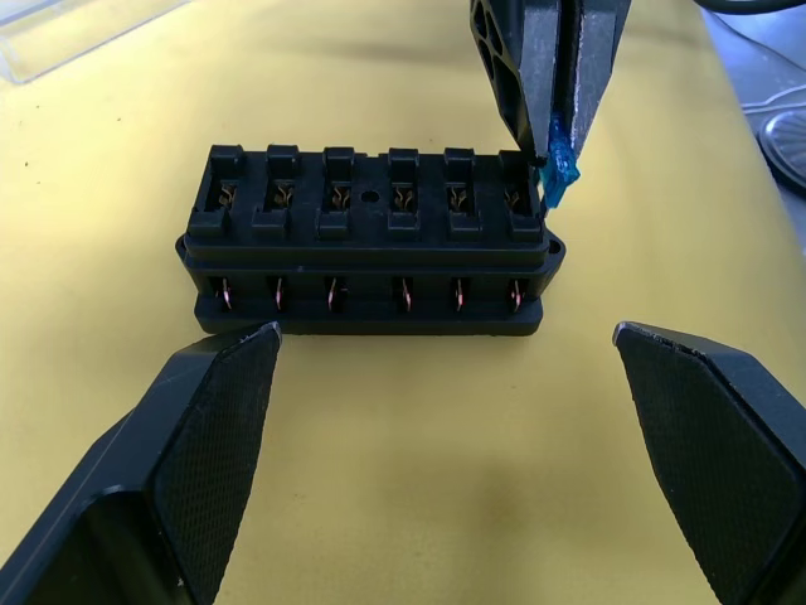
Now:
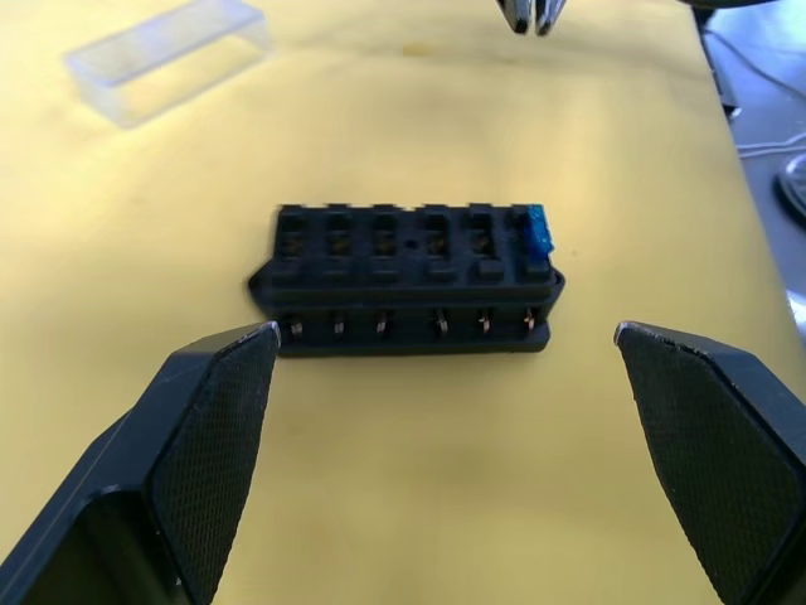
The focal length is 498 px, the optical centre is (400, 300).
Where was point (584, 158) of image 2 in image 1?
hidden
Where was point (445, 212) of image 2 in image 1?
[415, 158]
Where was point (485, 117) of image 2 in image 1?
[463, 63]
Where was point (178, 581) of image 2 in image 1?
on the gripper
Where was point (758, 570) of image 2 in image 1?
on the gripper
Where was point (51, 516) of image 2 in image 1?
on the gripper
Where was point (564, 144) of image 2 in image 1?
hidden
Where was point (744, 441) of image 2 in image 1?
on the gripper
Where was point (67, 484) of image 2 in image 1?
on the gripper
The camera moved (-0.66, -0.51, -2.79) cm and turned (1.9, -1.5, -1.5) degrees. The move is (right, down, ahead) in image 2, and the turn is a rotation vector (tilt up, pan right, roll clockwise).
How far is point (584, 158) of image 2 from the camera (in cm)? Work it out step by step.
Same point in image 1: hidden, so can't triangulate
Depth by eye ≈ 23.3 cm
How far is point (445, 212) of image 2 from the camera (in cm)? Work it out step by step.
Same point in image 1: (415, 158)
Lens distortion: small
Without the rotation = (415, 158) rotated by (-1.9, 1.5, 1.5) degrees = (431, 176)
Shift in y = 176 - 212 = -36 px
Pixels from centre = 176 - 300 = -124 px
Depth = (focal length · move down - pixels from centre · move ahead) / shift = (498 · (-0.51) - (-124) · (-2.79)) / (-36) = (-253.98 - 345.96) / (-36) = -599.94 / (-36) = 16.7 cm
